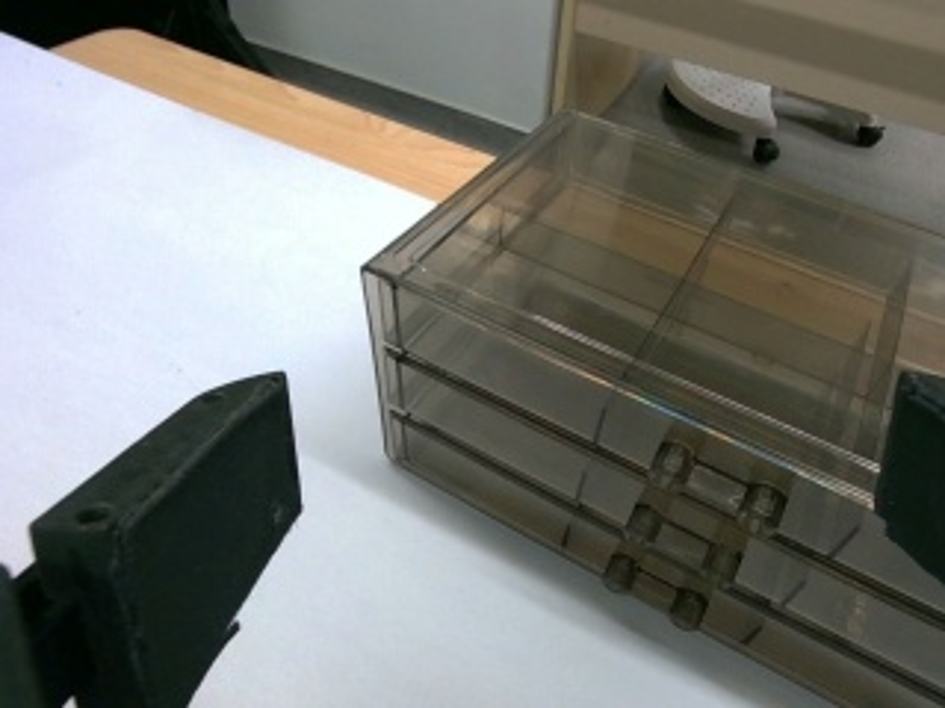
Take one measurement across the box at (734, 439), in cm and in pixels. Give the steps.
Real size ≈ 16.2 cm
Edges: (674, 620), (817, 195)
Apparent size = √((817 − 674)² + (620 − 195)²) = 448 px
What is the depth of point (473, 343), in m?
0.19
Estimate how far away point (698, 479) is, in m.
0.17
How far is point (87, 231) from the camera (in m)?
0.34
